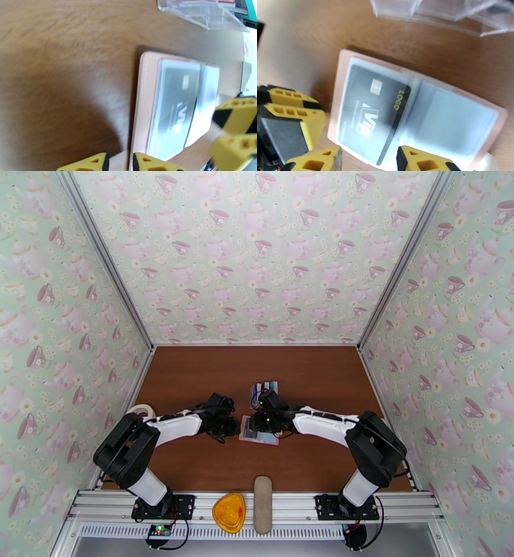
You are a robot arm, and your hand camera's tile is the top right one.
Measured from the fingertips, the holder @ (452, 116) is 2.4 in away.
